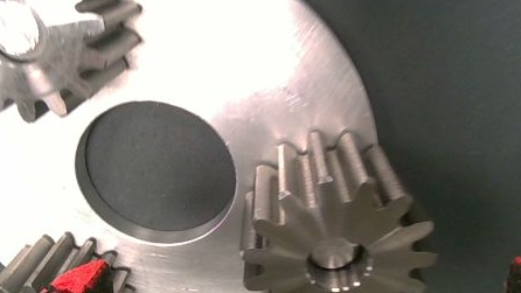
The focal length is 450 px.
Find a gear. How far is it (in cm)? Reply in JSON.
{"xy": [328, 241], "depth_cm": 11.5}
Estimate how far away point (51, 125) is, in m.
0.135
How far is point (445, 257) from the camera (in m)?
0.160
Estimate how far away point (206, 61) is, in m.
0.126
